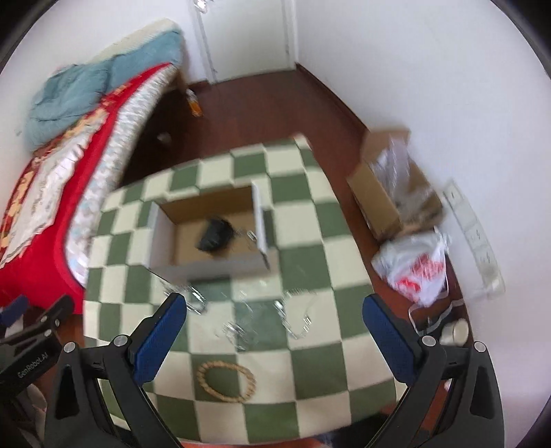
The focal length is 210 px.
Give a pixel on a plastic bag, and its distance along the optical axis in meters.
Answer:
(417, 269), 0.552 meters

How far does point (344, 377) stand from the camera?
23.6 cm

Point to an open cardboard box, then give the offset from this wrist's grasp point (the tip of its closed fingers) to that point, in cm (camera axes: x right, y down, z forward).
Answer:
(210, 234), offset (-9.5, -3.6, 17.4)

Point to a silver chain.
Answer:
(187, 296)

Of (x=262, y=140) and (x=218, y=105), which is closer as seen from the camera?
(x=262, y=140)

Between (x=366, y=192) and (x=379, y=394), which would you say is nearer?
(x=379, y=394)

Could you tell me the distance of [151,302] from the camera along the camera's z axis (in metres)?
0.309

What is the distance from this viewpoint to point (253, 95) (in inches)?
57.82

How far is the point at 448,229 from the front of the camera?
0.619m

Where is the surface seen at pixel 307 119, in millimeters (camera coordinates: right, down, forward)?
(215, -745, 1228)

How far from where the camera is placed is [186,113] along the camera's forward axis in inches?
57.12

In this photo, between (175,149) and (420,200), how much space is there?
54.16 inches

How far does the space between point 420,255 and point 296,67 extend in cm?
220.6

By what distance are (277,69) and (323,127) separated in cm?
125.9

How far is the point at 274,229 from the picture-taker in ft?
1.169

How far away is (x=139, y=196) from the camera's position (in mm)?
429

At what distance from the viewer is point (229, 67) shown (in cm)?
163.3

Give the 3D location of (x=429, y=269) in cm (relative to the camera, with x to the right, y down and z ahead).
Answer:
(47.0, 10.7, 50.9)

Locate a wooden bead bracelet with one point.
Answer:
(226,381)

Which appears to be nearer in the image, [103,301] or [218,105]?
[103,301]

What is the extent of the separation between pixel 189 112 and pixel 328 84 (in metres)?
1.134
